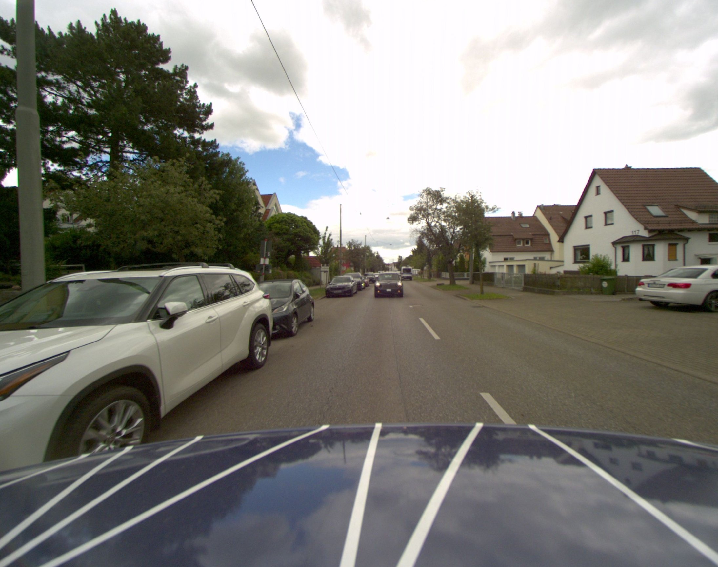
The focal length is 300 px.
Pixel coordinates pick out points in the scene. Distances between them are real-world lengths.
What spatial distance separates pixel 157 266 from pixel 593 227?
3309 cm

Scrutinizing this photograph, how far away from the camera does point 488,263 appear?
4599cm

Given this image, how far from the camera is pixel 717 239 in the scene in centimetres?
2010

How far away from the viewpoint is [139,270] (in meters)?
18.3

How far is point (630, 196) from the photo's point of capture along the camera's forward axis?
21.3m

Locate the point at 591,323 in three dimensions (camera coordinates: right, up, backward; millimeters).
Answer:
(6879, -1185, -8405)

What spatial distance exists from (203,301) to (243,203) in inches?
693

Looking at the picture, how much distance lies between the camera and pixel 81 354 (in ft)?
8.08

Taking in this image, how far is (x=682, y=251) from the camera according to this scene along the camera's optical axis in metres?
19.0

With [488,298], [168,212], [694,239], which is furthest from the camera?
[694,239]

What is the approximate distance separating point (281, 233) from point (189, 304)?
30762 millimetres

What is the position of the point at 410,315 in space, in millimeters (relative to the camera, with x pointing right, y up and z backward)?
(1989, -1211, -11286)

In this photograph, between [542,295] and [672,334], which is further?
[542,295]

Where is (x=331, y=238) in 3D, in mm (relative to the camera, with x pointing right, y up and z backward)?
(-2412, 4094, -27131)

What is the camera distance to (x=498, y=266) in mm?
39501

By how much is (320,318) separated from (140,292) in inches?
328

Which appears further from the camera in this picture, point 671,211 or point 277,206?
point 277,206

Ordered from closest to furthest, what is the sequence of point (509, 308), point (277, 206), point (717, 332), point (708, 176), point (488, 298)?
1. point (717, 332)
2. point (509, 308)
3. point (488, 298)
4. point (708, 176)
5. point (277, 206)

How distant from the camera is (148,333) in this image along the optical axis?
2986 millimetres

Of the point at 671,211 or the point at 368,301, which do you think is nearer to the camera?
the point at 368,301

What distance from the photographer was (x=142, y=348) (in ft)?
9.44

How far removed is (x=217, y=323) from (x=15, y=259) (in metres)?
4.22

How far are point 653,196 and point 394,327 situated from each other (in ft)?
86.5
